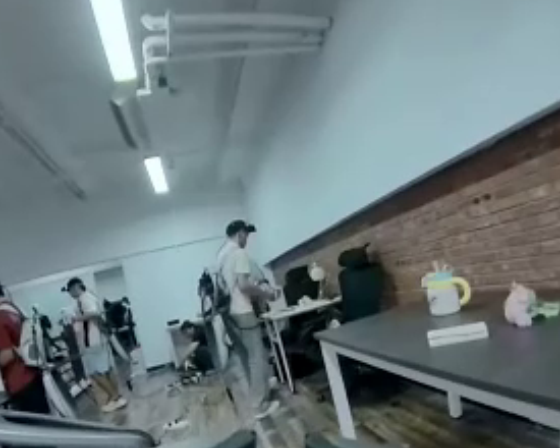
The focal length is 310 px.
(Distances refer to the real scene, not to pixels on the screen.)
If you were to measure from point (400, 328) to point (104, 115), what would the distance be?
361.1 cm

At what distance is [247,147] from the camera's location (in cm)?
444.5

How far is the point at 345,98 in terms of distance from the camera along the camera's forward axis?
2.188 m

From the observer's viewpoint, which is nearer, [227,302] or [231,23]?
[231,23]

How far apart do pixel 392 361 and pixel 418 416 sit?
122.7 cm

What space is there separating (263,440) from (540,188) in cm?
210.9

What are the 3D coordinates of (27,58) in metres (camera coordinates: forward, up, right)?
(2.079, 1.496, -2.070)

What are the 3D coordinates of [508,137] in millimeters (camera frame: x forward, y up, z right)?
(1226, 429, 1018)

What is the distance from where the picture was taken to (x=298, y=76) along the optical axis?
2.788m

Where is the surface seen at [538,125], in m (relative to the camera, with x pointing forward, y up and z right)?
(1.077, 0.458, 1.065)

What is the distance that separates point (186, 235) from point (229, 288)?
9.602 ft

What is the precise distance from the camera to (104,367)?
9.335 feet

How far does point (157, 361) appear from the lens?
447.2 centimetres

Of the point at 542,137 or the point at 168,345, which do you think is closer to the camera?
the point at 542,137

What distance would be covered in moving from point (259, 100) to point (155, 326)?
12.179 ft

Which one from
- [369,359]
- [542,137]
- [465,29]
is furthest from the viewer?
[465,29]

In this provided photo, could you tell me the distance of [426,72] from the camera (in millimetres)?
1461

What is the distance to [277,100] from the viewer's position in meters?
3.341

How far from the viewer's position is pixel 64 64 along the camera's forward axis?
233.3cm

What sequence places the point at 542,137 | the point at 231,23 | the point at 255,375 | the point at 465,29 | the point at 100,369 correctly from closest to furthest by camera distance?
1. the point at 542,137
2. the point at 465,29
3. the point at 231,23
4. the point at 255,375
5. the point at 100,369

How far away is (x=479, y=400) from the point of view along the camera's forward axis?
491 millimetres

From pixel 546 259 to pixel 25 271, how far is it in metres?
6.209

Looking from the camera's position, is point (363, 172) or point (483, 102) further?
point (363, 172)
